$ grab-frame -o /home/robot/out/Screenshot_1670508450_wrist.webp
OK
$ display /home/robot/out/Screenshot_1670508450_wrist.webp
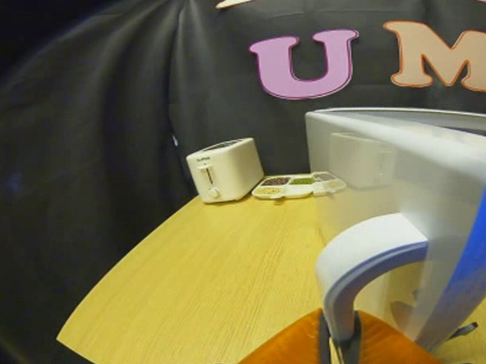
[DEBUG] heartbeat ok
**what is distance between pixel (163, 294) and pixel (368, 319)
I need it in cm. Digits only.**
32.0

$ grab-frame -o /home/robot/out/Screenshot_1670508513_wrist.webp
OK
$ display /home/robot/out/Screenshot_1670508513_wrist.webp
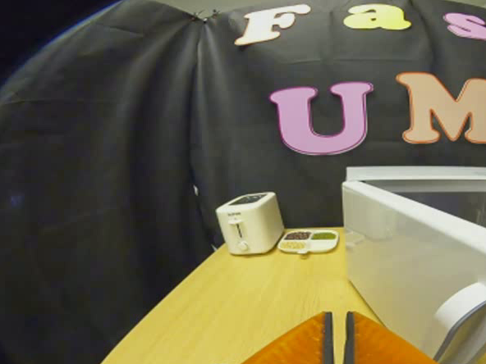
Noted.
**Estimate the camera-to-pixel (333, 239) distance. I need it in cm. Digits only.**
66.5

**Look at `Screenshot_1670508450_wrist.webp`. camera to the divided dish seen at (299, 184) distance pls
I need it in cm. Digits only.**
63.4

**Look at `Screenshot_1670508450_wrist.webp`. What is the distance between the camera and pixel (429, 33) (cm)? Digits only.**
46.5

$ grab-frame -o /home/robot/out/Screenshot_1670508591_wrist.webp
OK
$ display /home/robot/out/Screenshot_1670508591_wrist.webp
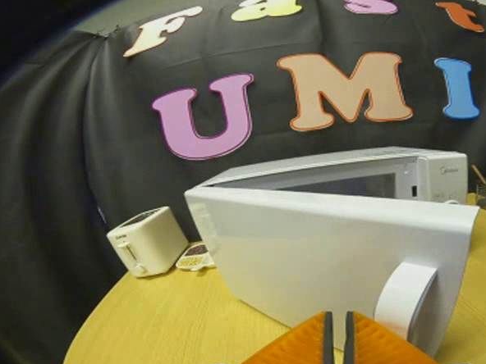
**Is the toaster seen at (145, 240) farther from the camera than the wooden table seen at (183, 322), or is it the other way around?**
toaster

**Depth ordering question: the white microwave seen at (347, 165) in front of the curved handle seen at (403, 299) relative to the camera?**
no

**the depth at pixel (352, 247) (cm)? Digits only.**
15.1

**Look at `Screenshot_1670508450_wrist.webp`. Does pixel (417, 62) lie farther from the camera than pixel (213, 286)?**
yes

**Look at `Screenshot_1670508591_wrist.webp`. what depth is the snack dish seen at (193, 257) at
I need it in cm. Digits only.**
65.3

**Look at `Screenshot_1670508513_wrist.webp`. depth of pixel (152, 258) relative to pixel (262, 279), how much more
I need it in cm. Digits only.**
22.5

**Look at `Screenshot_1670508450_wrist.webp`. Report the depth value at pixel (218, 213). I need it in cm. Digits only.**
58.7

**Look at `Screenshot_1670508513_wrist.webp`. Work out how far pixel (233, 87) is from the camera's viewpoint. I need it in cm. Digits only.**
83.1

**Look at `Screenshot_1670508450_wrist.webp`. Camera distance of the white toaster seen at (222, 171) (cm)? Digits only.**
62.0

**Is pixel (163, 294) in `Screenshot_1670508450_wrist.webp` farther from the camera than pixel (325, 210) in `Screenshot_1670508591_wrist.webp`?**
yes

